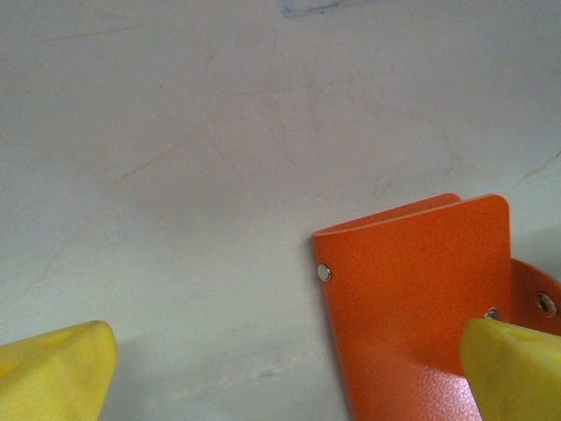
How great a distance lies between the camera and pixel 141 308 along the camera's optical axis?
0.391 feet

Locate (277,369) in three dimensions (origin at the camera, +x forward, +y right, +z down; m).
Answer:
(0.131, -0.001, 0.061)

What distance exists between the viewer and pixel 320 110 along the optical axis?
0.132m

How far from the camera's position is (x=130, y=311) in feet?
0.388

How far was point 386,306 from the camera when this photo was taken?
12.6 centimetres

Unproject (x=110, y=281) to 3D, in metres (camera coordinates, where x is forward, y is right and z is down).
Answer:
(0.116, -0.058, 0.024)

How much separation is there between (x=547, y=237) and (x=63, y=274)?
203mm

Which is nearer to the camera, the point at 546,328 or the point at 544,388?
the point at 544,388

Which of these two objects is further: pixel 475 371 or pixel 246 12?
pixel 246 12

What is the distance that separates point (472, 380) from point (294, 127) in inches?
3.81

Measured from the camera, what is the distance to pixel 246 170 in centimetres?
12.6

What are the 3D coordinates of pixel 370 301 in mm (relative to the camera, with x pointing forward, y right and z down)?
(125, 32, 33)

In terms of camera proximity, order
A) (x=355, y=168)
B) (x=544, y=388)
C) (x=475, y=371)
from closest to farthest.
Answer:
(x=544, y=388) < (x=475, y=371) < (x=355, y=168)

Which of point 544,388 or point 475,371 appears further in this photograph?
point 475,371

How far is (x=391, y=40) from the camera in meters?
0.138

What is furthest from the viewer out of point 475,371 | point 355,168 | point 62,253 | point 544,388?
point 355,168

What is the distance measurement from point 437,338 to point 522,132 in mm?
101

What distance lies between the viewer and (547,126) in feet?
0.519

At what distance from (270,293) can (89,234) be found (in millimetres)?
66

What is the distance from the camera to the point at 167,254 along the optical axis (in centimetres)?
12.1

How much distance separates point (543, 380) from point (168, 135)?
120mm

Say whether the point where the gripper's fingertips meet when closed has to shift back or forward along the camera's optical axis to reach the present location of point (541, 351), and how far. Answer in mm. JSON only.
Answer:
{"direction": "back", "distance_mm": 23}

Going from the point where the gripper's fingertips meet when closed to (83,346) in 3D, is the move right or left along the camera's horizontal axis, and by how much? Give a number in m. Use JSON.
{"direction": "left", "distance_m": 0.049}

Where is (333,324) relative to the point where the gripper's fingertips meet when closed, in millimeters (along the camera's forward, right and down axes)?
(36, 18, 8)

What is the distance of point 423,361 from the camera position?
13.0 cm

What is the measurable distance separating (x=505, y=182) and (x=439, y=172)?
3.5 centimetres

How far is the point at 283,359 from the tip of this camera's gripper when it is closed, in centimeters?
4.4
